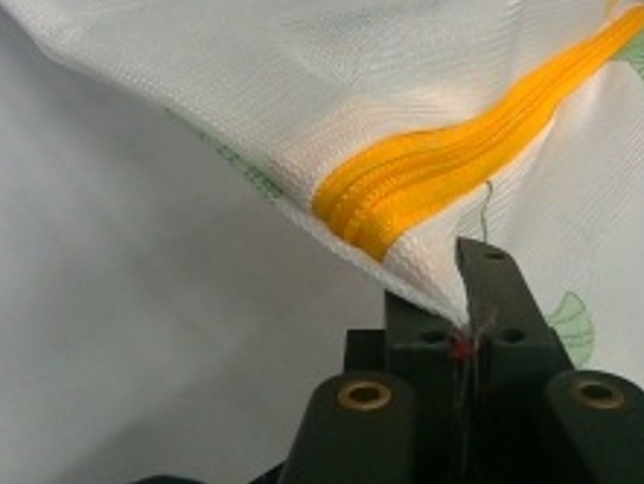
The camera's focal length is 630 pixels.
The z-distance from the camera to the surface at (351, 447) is 2.5 inches.
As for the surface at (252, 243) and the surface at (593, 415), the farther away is the surface at (252, 243).
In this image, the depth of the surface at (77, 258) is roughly 5.1 inches.
